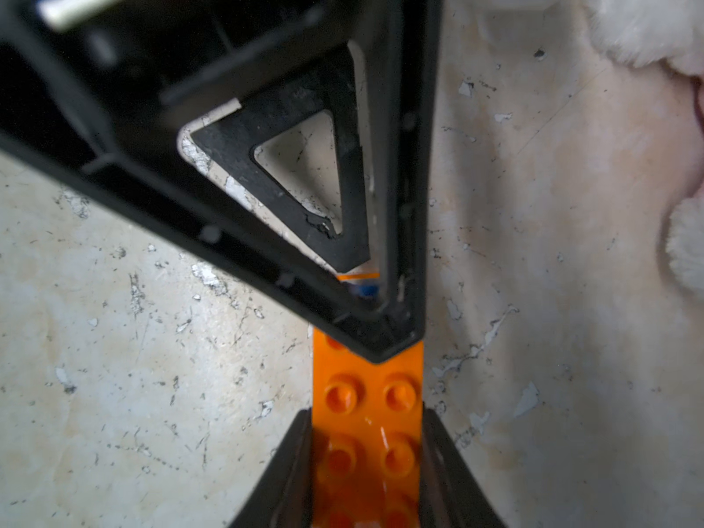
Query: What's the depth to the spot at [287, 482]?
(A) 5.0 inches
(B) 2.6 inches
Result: (B) 2.6 inches
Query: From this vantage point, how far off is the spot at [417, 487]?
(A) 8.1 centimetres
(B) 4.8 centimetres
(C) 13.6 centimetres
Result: (A) 8.1 centimetres
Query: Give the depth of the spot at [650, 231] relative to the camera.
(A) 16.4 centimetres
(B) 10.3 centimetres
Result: (A) 16.4 centimetres
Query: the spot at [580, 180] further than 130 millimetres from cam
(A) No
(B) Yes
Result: (B) Yes
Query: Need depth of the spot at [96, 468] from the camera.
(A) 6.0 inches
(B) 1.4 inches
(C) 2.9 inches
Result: (A) 6.0 inches
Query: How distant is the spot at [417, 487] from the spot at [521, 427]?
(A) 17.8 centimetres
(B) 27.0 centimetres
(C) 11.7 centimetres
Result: (C) 11.7 centimetres
